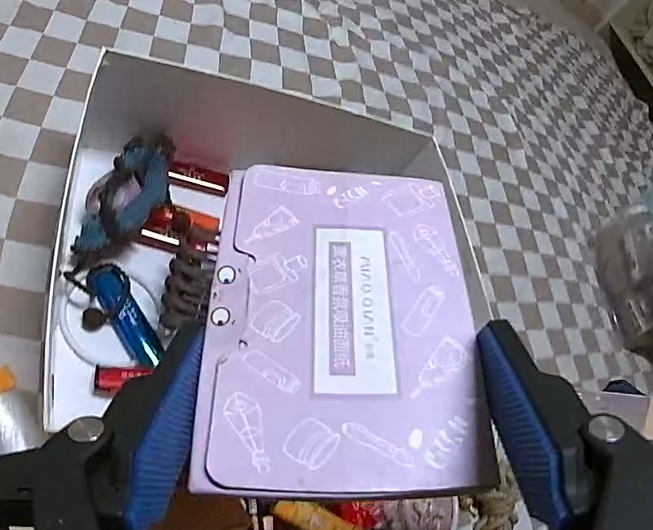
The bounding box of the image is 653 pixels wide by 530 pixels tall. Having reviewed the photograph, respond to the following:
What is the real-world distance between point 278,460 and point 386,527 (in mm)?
327

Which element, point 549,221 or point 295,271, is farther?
point 549,221

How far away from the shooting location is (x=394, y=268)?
130 millimetres

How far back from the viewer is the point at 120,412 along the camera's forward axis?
85 mm

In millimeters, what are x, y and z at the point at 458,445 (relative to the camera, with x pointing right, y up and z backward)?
(28, -40, -102)

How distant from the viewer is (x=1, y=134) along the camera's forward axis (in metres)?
0.354

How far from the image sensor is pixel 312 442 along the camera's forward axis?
0.101 meters

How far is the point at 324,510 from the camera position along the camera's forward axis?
1.111 ft

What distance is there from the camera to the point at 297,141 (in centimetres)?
43.3

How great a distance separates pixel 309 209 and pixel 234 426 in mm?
64

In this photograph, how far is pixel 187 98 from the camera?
36.7 cm

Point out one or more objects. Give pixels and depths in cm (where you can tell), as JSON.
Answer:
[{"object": "flat purple packet", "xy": [347, 337], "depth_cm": 11.7}, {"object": "white box", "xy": [85, 147]}]

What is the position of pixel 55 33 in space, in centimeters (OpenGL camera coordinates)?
(-28.2, 22.7, -41.8)

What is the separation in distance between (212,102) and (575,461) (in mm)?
368

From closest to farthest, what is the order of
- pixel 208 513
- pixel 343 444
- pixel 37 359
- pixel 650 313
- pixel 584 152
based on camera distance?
1. pixel 343 444
2. pixel 208 513
3. pixel 37 359
4. pixel 650 313
5. pixel 584 152

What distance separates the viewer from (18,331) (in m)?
0.307

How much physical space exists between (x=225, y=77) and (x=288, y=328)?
0.958 feet

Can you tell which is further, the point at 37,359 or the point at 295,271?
the point at 37,359
